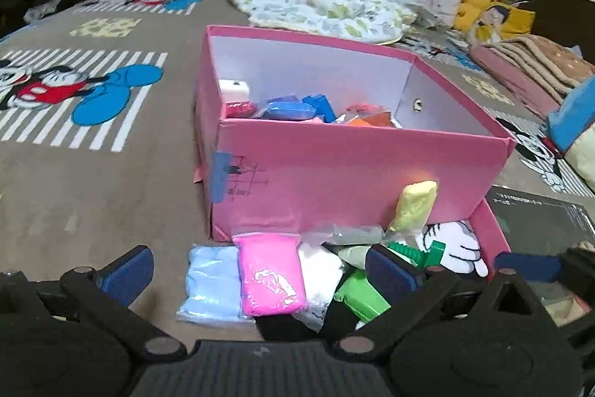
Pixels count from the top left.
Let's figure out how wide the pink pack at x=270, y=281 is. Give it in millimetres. 42
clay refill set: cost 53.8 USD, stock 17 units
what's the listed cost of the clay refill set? The clay refill set costs 53.8 USD.
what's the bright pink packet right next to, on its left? a pale blue packet
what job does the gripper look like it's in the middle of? sorting or packing small packets
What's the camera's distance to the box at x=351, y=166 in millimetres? 226
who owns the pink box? can't tell from the photo
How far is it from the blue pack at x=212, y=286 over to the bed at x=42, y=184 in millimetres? 189
